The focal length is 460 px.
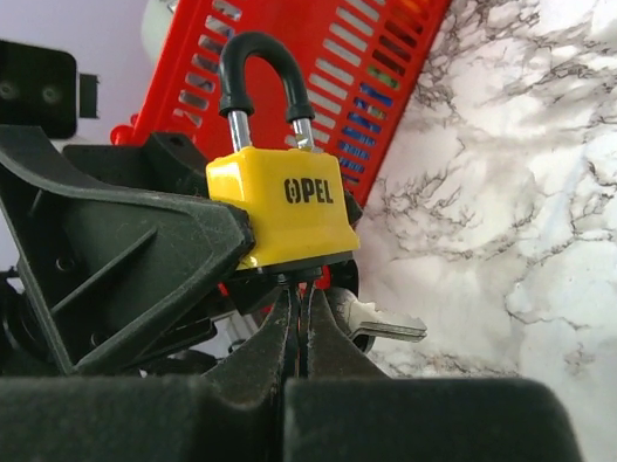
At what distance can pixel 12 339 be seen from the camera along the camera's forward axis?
8.73 inches

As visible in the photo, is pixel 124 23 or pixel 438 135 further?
pixel 124 23

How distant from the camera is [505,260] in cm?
29.1

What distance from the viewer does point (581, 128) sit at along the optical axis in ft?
0.883

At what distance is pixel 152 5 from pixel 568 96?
385 millimetres

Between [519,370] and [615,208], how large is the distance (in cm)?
10.2

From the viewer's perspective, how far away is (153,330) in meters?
0.140

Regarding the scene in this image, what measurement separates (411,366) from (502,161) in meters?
0.164

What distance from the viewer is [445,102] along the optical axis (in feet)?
1.345

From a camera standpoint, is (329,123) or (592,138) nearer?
(592,138)

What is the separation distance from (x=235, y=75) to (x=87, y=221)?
2.81 inches

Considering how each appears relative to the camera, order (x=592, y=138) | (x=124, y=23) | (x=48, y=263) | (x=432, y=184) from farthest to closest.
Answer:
(x=124, y=23), (x=432, y=184), (x=592, y=138), (x=48, y=263)

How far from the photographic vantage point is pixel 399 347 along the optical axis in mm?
360

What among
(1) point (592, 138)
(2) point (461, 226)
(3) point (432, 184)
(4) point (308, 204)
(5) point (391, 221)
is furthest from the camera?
(5) point (391, 221)

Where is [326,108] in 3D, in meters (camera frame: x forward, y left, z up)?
(0.433, -0.017, 0.115)

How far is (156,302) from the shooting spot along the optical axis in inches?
5.59

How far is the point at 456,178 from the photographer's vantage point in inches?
14.32

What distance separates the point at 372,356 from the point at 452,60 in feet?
0.913

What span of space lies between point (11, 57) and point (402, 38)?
350mm

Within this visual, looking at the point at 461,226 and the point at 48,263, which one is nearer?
the point at 48,263

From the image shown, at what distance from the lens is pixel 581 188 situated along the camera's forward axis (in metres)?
0.256

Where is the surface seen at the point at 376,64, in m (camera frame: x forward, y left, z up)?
(0.438, -0.065, 0.158)

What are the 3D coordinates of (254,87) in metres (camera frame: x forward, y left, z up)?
(0.399, 0.046, 0.124)
